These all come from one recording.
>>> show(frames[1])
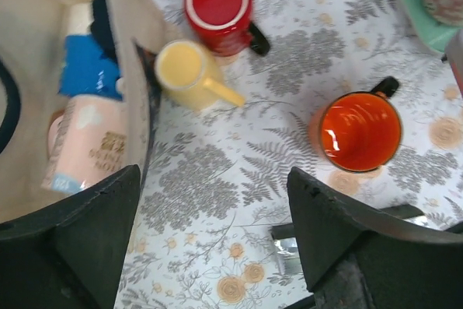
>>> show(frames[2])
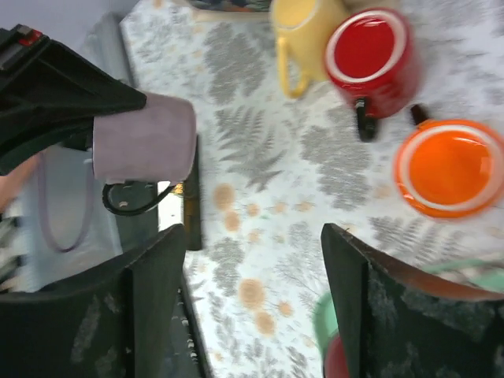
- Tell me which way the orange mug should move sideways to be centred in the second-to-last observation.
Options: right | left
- left
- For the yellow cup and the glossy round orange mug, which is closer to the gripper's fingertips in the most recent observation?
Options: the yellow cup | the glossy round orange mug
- the glossy round orange mug
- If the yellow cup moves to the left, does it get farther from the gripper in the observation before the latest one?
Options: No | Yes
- Yes
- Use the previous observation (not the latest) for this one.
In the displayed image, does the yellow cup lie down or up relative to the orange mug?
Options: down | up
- up
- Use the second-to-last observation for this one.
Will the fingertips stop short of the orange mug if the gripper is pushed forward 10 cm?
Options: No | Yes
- Yes
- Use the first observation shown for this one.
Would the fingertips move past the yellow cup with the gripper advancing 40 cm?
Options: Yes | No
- Yes
